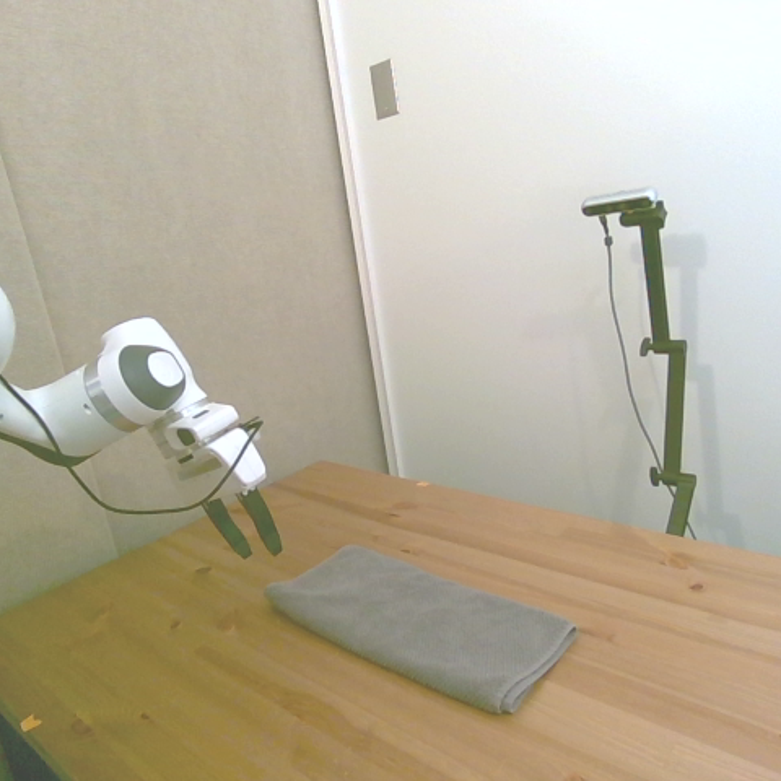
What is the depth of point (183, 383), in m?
0.791
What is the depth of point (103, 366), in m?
0.726
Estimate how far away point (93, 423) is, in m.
0.731
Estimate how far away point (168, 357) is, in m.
0.785
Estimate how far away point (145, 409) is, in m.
0.736
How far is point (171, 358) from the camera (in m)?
0.791
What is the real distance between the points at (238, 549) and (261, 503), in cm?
11.2
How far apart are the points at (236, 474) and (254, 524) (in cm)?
8.9
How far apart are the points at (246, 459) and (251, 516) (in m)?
0.085
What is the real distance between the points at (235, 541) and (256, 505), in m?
0.107
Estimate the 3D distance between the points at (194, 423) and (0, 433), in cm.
20.0
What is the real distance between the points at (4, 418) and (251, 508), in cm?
29.5
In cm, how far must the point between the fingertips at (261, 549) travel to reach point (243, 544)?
4.2
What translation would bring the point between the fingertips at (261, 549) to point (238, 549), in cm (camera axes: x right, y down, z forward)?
-3.7, 0.5, 2.1
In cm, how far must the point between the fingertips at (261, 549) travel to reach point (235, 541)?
4.7
